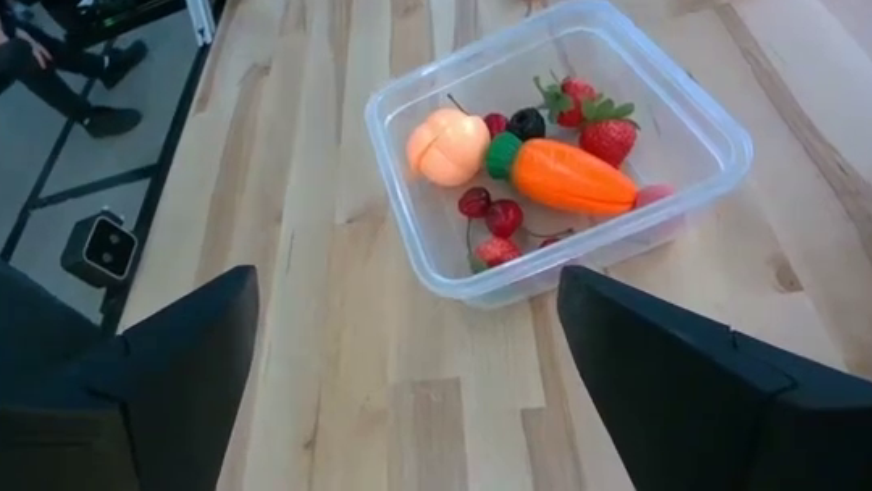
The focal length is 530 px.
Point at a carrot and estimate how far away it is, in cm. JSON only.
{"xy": [561, 176], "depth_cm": 30.0}
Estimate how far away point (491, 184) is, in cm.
35.3
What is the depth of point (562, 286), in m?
0.11
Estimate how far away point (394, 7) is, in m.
0.53
